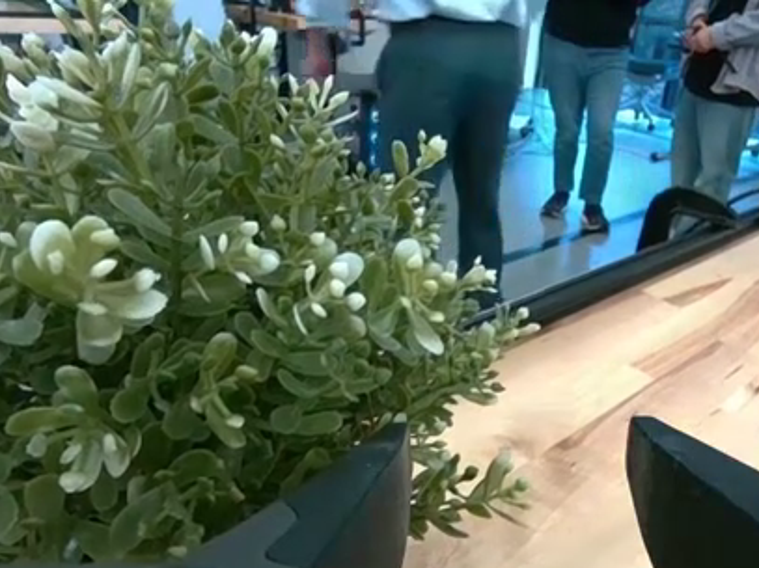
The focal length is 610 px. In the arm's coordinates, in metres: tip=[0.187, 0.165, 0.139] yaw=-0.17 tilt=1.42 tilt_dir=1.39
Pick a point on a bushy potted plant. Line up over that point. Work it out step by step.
Bushy potted plant: pixel (138, 280)
Where the gripper would land: below the picture
Error right in the picture ≈ -0.058 m
Error up in the picture ≈ -0.012 m (measured parallel to the ground, though from here the point appears above the landing spot)
Picture right, in the arm's axes = (cos(yaw), sin(yaw)) = (cos(-0.17), sin(-0.17)) = (0.986, -0.169)
Picture up, in the arm's axes = (-sin(yaw), cos(yaw)) = (0.169, 0.986)
Move = error right × picture right + error up × picture up = -0.058 × (0.986, -0.169) + (-0.012) × (0.169, 0.986) = (-0.059, -0.002) m
New position = tip + move = (0.187, 0.165) + (-0.059, -0.002) = (0.128, 0.163) m
Distance to move = √((-0.059)² + (-0.002)²) = 0.059 m
Lined up to begin with (within 0.02 m)? 0.059 ≥ 0.02, so no
